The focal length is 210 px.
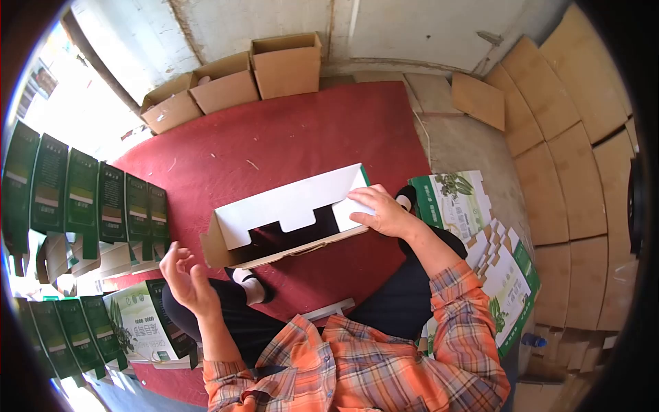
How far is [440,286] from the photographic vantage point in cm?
31.2

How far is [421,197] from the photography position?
31.87 inches

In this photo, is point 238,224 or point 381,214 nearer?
point 381,214

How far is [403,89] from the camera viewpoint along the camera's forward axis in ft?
2.779

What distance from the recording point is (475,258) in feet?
2.345

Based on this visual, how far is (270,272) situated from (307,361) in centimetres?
48.5

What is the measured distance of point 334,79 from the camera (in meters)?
0.943

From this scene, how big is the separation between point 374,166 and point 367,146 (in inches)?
3.72

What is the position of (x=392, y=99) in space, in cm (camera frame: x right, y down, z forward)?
(32.1, -49.0, 85.4)

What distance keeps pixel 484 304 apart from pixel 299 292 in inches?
24.74

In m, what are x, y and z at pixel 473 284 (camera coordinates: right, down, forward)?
(0.258, 0.137, 0.274)

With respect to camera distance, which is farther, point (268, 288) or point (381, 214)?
point (268, 288)

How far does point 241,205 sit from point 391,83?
87.1 centimetres

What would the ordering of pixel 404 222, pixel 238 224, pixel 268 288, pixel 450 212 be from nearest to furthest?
pixel 404 222
pixel 238 224
pixel 268 288
pixel 450 212

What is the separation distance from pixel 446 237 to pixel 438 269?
0.147m

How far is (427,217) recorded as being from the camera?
0.785 metres

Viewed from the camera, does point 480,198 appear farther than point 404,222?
Yes

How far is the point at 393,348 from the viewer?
28.3 centimetres

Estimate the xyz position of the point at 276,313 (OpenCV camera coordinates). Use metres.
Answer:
(-0.179, 0.410, 0.704)

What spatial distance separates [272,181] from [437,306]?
0.713m

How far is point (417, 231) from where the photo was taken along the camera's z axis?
33.8 centimetres

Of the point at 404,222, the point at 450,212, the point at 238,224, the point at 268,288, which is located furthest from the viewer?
the point at 450,212

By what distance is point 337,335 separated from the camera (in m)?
0.361
